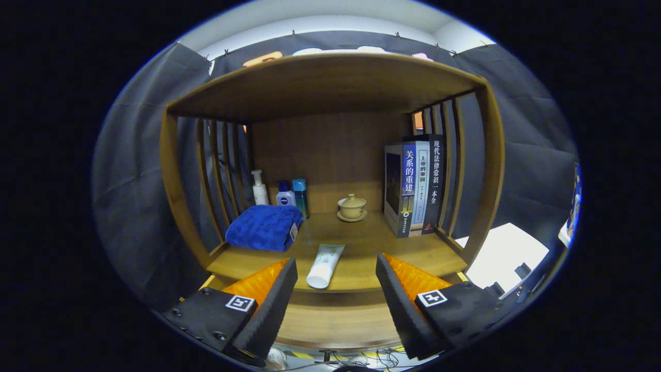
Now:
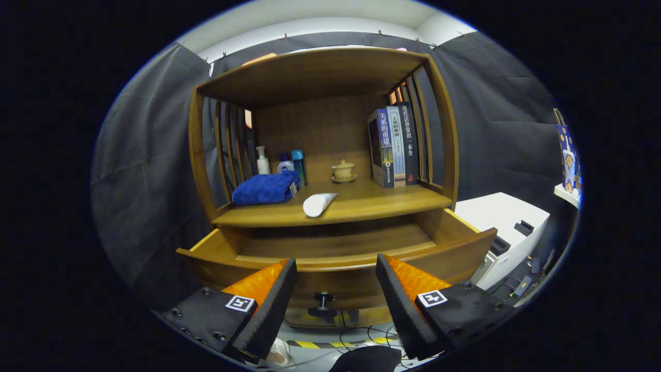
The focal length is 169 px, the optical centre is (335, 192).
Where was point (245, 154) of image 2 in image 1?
[238, 180]
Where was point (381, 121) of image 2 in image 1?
[406, 161]
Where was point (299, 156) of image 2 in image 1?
[301, 187]
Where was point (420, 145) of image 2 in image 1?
[446, 189]
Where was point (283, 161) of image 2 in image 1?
[283, 191]
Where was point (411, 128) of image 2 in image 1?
[440, 170]
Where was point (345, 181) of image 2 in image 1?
[352, 220]
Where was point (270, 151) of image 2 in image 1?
[267, 176]
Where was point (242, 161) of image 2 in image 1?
[234, 190]
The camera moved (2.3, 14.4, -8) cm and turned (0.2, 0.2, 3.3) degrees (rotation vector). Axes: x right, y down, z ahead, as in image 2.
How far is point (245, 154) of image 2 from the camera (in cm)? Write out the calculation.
Match in image 1: (238, 180)
Lens distortion: too large to triangulate
Estimated depth ≈ 56.1 cm
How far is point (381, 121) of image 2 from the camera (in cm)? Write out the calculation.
Match in image 1: (406, 161)
Lens distortion: too large to triangulate
Estimated depth ≈ 43.5 cm
